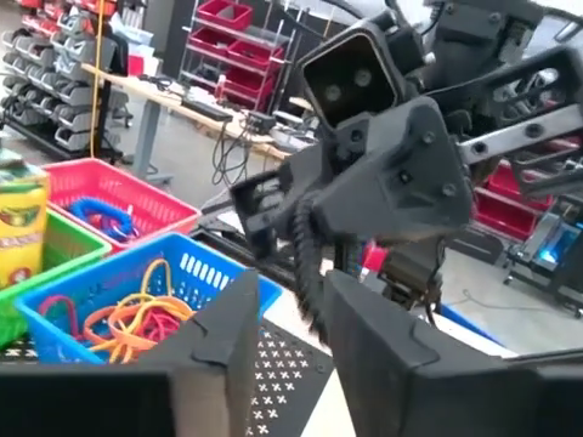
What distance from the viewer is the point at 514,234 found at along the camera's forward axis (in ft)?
12.35

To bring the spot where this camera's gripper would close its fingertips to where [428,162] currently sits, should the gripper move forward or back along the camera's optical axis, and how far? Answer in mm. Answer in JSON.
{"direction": "forward", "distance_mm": 64}

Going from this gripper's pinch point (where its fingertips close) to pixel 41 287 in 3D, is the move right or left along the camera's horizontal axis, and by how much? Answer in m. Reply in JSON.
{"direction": "left", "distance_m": 0.150}

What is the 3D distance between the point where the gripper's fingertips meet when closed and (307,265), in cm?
3.6

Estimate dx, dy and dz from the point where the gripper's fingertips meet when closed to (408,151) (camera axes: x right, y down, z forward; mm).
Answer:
(49, -49, 64)

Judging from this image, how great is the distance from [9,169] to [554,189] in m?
0.31

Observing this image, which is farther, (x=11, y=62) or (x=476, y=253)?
(x=476, y=253)

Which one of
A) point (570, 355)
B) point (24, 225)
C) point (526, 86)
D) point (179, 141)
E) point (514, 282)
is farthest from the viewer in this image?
point (179, 141)

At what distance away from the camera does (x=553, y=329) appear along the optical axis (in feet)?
9.82

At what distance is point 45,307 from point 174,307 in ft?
0.30

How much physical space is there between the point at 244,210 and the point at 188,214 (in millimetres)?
155

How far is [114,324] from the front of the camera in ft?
0.86

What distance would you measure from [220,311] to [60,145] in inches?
123.56

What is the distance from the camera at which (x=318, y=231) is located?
0.15 m

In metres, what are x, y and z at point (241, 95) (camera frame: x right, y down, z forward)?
(-0.590, -1.420, 4.511)

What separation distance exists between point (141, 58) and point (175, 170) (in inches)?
43.42

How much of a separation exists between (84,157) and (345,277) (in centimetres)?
313.7

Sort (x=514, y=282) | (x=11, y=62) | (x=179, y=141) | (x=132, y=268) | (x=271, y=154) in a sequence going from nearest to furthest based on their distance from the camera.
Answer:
(x=132, y=268)
(x=271, y=154)
(x=11, y=62)
(x=514, y=282)
(x=179, y=141)

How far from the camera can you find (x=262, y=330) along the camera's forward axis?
0.35 m

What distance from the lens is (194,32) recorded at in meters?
4.66

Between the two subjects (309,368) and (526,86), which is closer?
(526,86)

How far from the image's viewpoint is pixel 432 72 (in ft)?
0.78

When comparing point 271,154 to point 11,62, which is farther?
point 11,62

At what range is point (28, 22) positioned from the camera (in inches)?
105.34

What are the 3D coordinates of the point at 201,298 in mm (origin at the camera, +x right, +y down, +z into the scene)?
(-79, 69, 333)

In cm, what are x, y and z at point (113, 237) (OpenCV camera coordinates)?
(-16.1, 1.7, 34.3)

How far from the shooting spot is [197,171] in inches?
136.34
